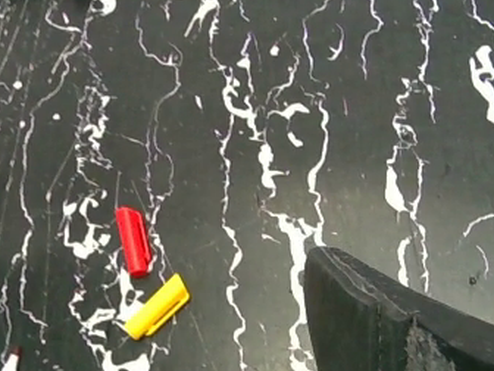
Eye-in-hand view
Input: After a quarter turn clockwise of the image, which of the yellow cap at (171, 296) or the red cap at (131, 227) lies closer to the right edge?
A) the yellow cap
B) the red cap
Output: B
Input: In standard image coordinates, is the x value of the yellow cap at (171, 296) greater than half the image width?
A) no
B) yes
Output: A
